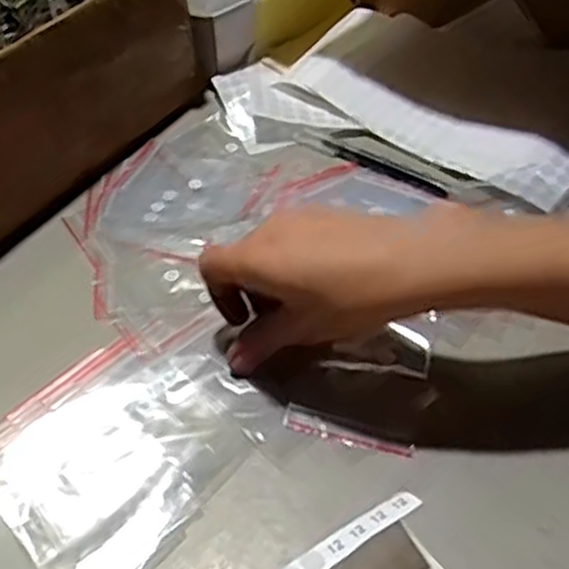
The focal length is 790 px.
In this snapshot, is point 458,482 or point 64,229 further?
point 64,229

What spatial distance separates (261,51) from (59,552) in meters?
0.450

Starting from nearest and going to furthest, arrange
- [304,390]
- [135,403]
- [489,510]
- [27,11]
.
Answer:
[489,510]
[135,403]
[304,390]
[27,11]

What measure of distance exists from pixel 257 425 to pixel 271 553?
0.226 feet

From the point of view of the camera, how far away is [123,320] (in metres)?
0.492

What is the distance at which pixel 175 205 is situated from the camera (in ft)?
1.840

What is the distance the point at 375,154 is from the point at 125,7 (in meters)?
0.214

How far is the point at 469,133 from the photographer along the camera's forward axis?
1.909ft

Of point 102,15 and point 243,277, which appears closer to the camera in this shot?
point 243,277

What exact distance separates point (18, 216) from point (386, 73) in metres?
0.335

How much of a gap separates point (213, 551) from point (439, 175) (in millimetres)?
307

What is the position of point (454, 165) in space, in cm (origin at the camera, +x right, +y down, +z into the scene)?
(12.1, -8.6, 57.5)

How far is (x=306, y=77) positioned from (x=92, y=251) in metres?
0.239

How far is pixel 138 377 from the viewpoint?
45.5cm

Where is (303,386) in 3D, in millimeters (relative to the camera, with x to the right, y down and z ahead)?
(11, 62, 496)

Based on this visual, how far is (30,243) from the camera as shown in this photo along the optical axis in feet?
1.784

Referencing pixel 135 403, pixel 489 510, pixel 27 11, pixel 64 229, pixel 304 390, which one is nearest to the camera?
pixel 489 510

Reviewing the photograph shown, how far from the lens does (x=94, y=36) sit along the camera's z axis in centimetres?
53.5

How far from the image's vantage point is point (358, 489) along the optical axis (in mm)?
409

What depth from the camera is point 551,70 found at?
649mm

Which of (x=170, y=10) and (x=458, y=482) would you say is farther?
(x=170, y=10)

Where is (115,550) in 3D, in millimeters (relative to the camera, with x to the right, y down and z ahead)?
(-83, 129, 391)

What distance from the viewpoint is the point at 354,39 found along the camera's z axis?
67.0 cm
